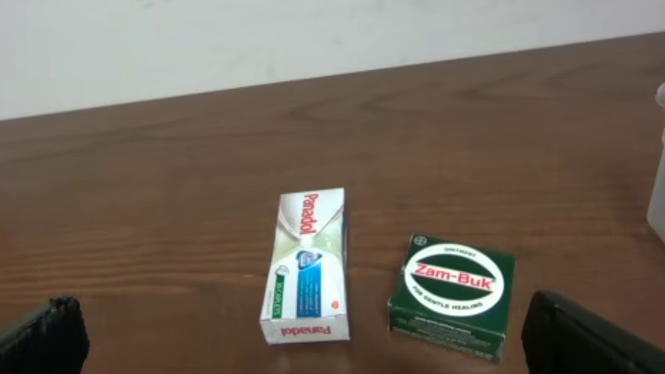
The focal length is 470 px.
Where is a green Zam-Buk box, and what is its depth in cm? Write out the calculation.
Position in the image: (453, 293)
Opposite edges: (398, 278), (508, 309)
Size in the image = √((508 − 398)² + (309 − 278)²) = 114 px
Physical size ≈ 6.1 cm
Distance = focal length × physical size / size in the image = 470 × 6.1 / 114 = 25.1 cm
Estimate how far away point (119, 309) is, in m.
0.322
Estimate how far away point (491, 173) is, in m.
0.390
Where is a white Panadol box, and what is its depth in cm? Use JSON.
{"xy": [304, 309], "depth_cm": 26.8}
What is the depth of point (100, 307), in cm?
32.6
